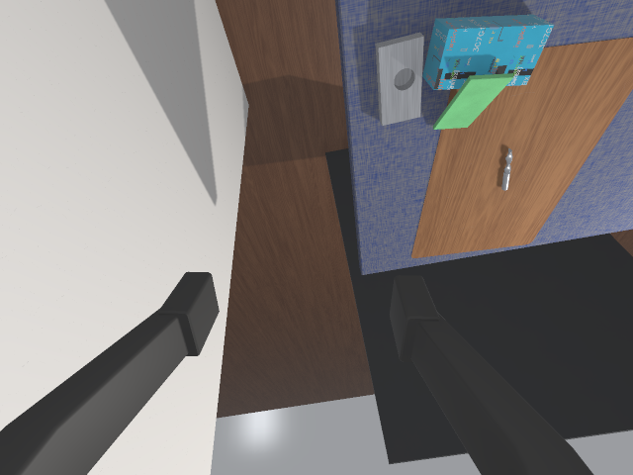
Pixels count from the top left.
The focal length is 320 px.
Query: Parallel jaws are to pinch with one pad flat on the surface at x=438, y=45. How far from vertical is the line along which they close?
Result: 90 deg
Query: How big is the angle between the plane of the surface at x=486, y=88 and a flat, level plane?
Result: 31 deg
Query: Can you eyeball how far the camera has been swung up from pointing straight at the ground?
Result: 48 deg
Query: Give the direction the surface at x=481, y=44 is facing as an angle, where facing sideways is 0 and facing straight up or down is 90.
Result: 90 deg
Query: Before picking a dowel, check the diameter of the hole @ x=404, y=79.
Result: 2.3 cm
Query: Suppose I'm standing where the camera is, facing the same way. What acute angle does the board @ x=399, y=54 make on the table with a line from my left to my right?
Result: 79 deg
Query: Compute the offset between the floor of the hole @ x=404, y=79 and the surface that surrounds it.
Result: 1.2 cm
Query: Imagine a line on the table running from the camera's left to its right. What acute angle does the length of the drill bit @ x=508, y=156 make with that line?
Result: 71 deg
